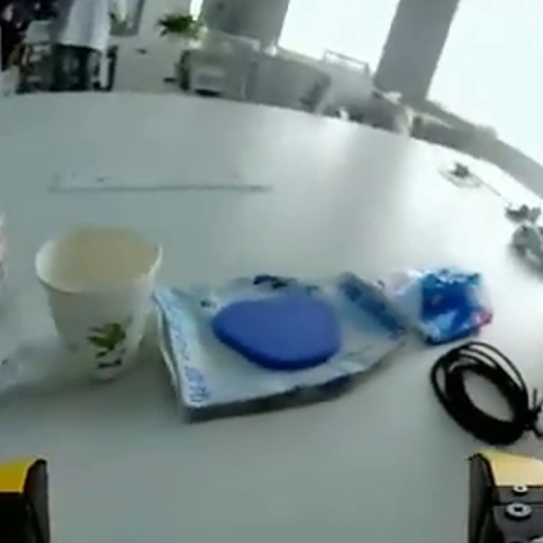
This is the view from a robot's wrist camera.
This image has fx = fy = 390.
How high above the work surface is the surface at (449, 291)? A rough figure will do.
Its height is 1 in.
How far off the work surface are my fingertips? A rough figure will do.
The tips are 4 in up.
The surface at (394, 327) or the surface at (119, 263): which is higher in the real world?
The surface at (119, 263) is higher.
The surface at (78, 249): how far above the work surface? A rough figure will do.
Its height is 3 in.
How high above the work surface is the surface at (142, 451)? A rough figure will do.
It's 0 in up.
